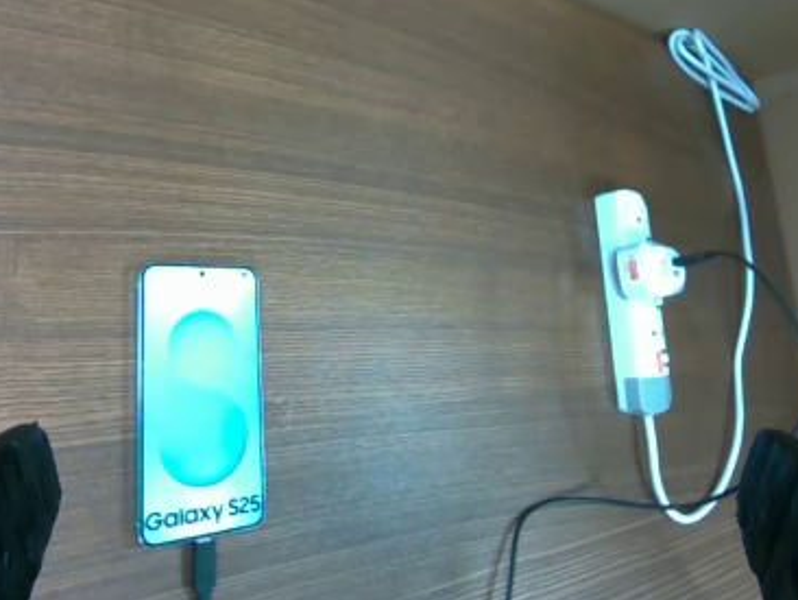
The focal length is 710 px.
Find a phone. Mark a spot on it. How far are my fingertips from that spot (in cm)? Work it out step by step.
Where the fingertips would meet: at (402, 464), depth ≈ 9.5 cm
Phone: at (201, 459), depth ≈ 37.7 cm
Ahead = object depth − fingertip depth = 37.7 − 9.5 = 28.2 cm
Right of the fingertips ≈ -11.0 cm
Down from the fingertips ≈ 9.8 cm
Straight-line distance = √(ahead² + right² + down²) = √(28.2² + (-11.0)² + 9.8²) = 31.8 cm
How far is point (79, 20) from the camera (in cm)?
39.4
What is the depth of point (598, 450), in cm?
59.6
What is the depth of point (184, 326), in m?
0.388
